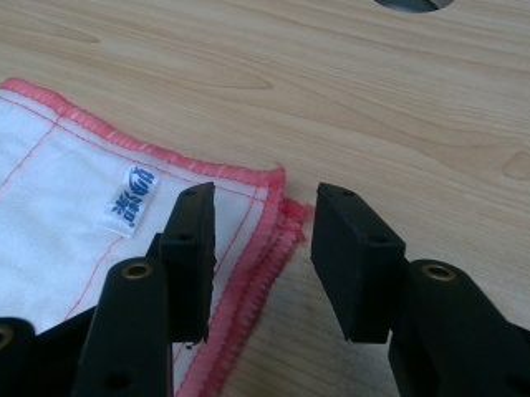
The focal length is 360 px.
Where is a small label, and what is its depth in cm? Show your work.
Location: (136, 189)
Endpoints: (115, 230), (145, 169)
Size in the image = √((145 − 115)² + (230 − 169)²) = 68 px
True size ≈ 2.6 cm
Distance from the camera = focal length × true size / size in the image = 360 × 2.6 / 68 = 13.8 cm
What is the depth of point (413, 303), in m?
0.064
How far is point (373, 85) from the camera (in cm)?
16.4
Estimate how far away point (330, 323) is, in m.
0.114
